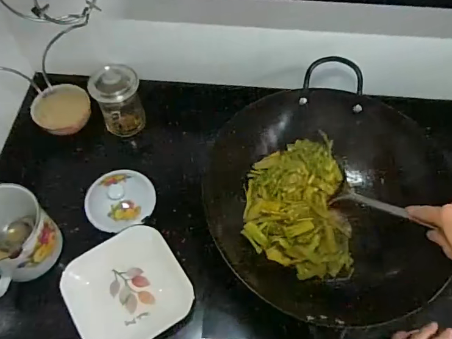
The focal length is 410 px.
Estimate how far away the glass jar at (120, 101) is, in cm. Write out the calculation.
Opposite edges: (103, 66), (137, 134)
Actual size ≈ 14.1 cm
Apparent size = √((137 − 103)² + (134 − 66)²) = 76 px
Depth = focal length × actual size ÷ apparent size = 410 × 14.1 ÷ 76 = 76.1 cm
